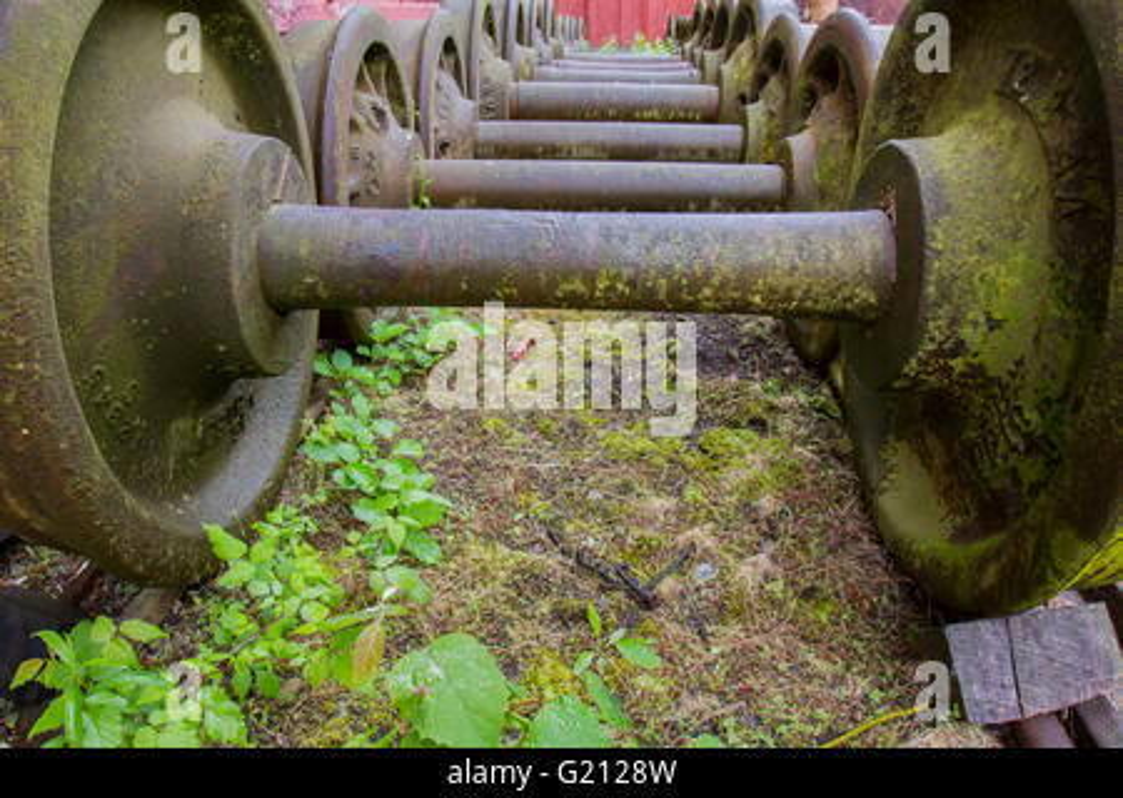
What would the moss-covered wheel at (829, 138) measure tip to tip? 0.77 m.
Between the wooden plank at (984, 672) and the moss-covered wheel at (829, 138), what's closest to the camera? The wooden plank.
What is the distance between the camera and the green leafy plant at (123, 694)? 1.13 m.
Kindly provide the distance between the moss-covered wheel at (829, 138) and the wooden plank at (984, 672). 1.26 m.
